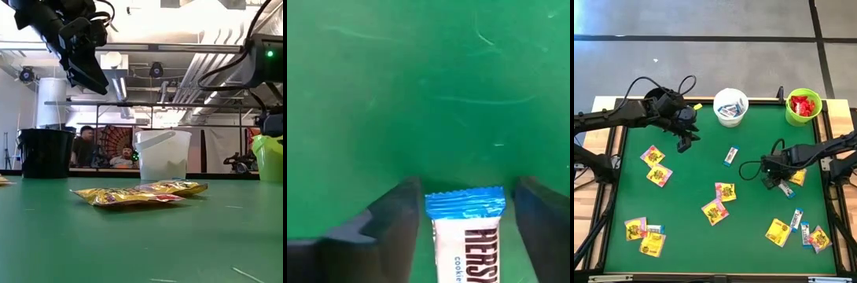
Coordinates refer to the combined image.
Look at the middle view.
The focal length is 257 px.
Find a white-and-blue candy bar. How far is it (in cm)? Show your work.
Position in the image: (465, 236)
Edge pixels: (433, 234), (498, 234)
Size in the image = 498 - 433 = 65 px
Real size ≈ 2.5 cm
Distance = focal length * real size / size in the image = 257 * 2.5 / 65 = 9.9 cm
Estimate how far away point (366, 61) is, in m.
0.091
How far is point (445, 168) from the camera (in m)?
0.101
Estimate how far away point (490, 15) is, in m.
0.084
